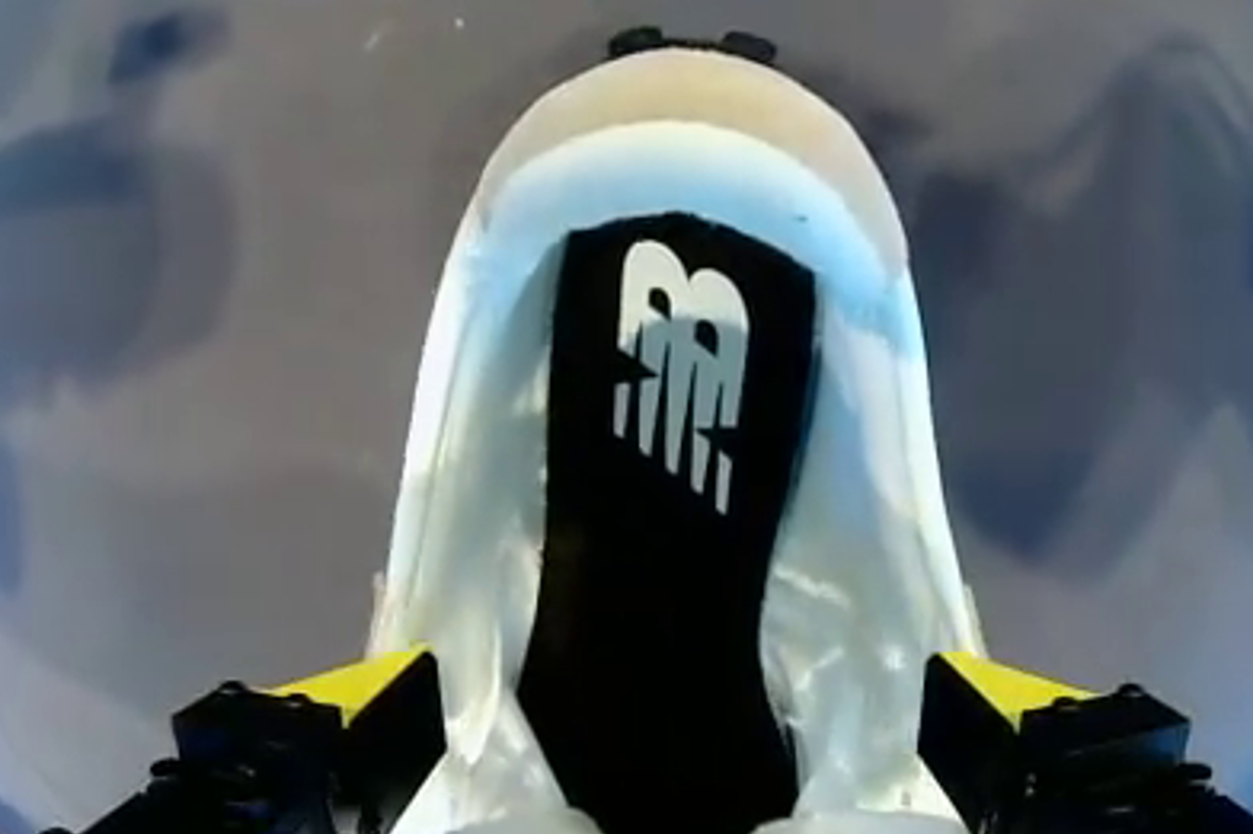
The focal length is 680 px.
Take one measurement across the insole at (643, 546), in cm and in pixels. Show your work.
Physical size ≈ 5.3 cm
Edge pixels: (544, 542), (771, 552)
Size in the image = √((771 - 544)² + (552 - 542)²) = 227 px
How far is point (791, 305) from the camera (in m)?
0.137
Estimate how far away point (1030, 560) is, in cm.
21.0
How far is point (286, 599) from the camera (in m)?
0.202
